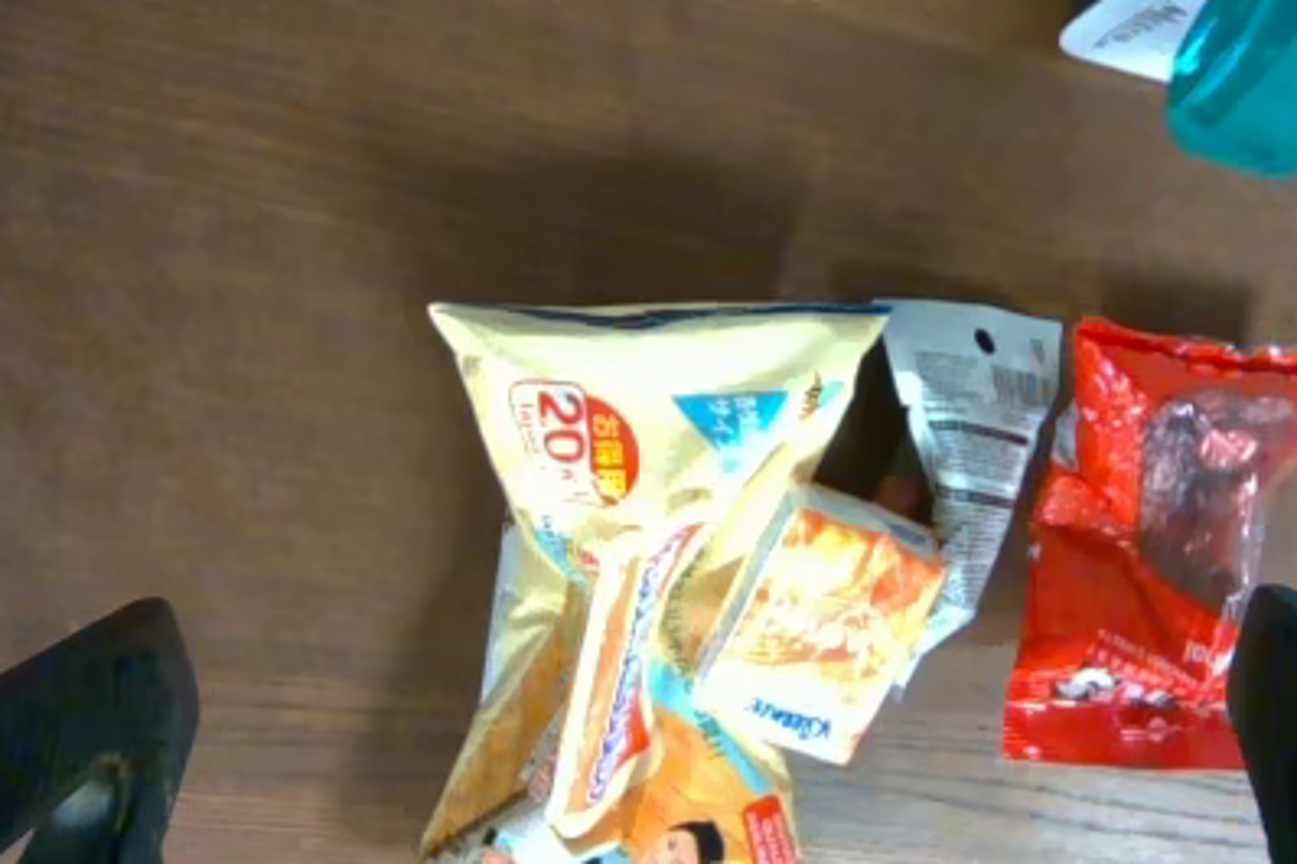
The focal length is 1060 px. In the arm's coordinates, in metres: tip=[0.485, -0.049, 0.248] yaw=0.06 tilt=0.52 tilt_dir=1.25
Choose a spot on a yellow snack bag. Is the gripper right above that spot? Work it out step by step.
Yellow snack bag: pixel (816, 647)
Where the gripper would land: (566, 425)
Error right in the picture: about 0.075 m
Error up in the picture: about -0.069 m
Picture right, in the arm's axes = (cos(yaw), sin(yaw)) = (cos(0.06), sin(0.06)) = (0.998, 0.060)
Picture up, in the arm's axes = (-sin(yaw), cos(yaw)) = (-0.060, 0.998)
Move = error right * picture right + error up * picture up = 0.075 * (0.998, 0.060) + (-0.069) * (-0.060, 0.998) = (0.079, -0.064) m
Goal = tip + move = (0.485, -0.049) + (0.079, -0.064) = (0.564, -0.113) m
Distance to move = sqrt(0.079^2 + (-0.064)^2) = 0.102 m
Lined up (within 0.02 m)? 0.102 >= 0.02, so no
